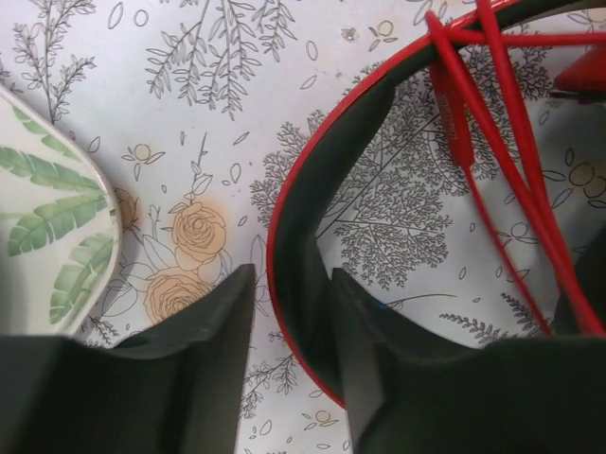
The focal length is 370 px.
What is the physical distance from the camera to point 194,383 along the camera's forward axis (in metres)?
0.06

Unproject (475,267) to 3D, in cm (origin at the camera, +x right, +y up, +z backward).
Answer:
(8.0, -1.6, -16.4)

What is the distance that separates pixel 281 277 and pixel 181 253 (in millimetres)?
60

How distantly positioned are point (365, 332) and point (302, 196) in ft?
0.21

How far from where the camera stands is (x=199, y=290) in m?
0.18

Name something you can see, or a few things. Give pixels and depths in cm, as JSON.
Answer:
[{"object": "black-and-red headband", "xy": [312, 189], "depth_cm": 13.2}]

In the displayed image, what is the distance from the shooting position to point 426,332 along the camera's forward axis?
0.274ft

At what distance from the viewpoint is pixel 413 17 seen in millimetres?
141

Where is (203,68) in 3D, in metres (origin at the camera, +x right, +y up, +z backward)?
(-0.039, 0.068, -0.155)

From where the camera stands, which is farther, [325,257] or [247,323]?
[325,257]

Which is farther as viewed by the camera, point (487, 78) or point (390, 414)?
point (487, 78)

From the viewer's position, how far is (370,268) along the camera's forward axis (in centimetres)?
16.9

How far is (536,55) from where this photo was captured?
0.14 meters

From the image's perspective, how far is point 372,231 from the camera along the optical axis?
6.49 inches

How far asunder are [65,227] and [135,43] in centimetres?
9.2

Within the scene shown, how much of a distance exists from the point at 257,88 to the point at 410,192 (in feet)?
0.26

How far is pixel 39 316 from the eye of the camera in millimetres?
191

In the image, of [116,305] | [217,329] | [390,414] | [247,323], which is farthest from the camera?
[116,305]
